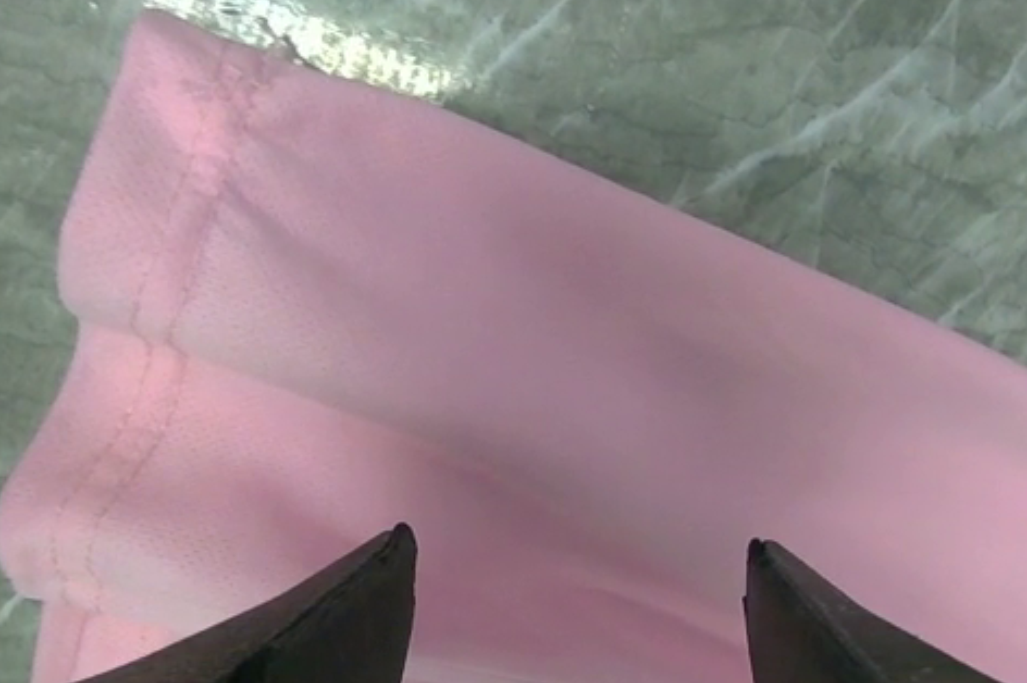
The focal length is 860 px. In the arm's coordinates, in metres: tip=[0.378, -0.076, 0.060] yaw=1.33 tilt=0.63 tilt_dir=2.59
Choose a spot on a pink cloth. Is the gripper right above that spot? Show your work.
Pink cloth: at (366, 316)
Where the gripper would land: (542, 472)
Gap right in the image ≈ -0.036 m
Gap up in the image ≈ 0.037 m
Image right, in the arm's axes = (cos(yaw), sin(yaw)) = (cos(1.33), sin(1.33)) = (0.238, 0.971)
Image up, in the arm's axes = (-sin(yaw), cos(yaw)) = (-0.971, 0.238)
Move = gap right × image right + gap up × image up = -0.036 × (0.238, 0.971) + 0.037 × (-0.971, 0.238) = (-0.044, -0.026) m
New position = tip + move = (0.378, -0.076) + (-0.044, -0.026) = (0.334, -0.102) m
Distance to move = √((-0.044)² + (-0.026)²) = 0.051 m
Lined up (within 0.02 m)? 0.051 ≥ 0.02, so no
